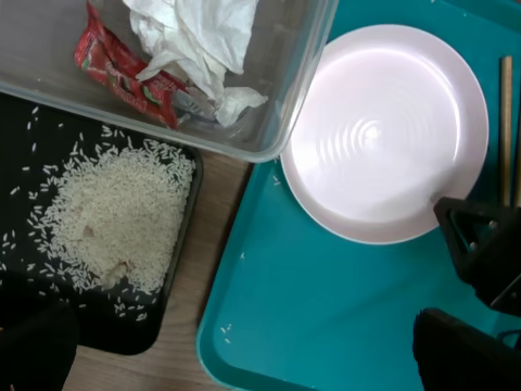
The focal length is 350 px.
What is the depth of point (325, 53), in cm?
29.9
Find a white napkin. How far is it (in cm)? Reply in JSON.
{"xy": [192, 32], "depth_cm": 25.3}
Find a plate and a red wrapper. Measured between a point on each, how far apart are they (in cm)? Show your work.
Plate: at (384, 152), depth ≈ 32.3 cm
Red wrapper: at (105, 59), depth ≈ 25.3 cm
Difference in the image plane ≈ 23.5 cm
Depth difference = 32.3 - 25.3 = 7.0 cm
Distance = √(difference in the image plane² + depth difference²) = √(23.5² + 7.0²) = 24.5 cm
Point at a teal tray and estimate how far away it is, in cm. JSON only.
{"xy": [319, 298], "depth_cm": 33.9}
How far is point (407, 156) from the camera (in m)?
0.325
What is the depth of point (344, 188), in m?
0.324
